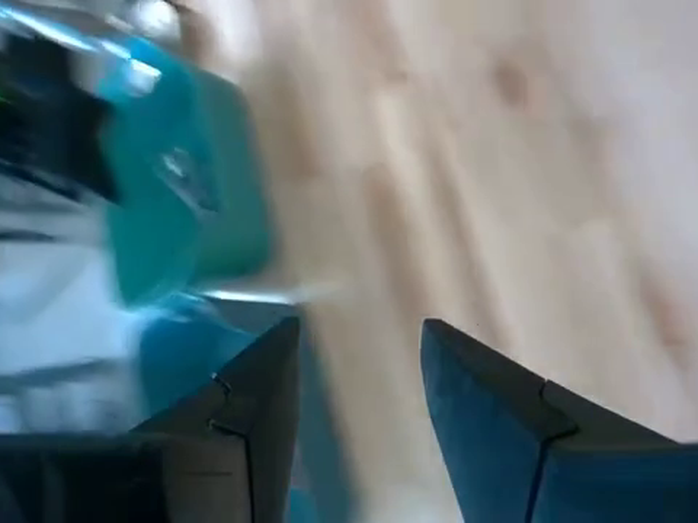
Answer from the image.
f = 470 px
the surface at (614,23) depth from viewpoint (centimeters) ... 30.8
the surface at (175,148) camera range (centimeters) ... 63.5
distance from camera to the surface at (471,64) (centimeters) ... 37.2
the surface at (652,411) depth beyond the surface at (692,488) (centimeters) ... 25.7
the surface at (423,451) camera range (centimeters) ... 40.2
the surface at (82,185) depth (from camera) (centimeters) ... 32.9
the surface at (692,488)–the surface at (652,411) distance (centimeters) ... 31.0
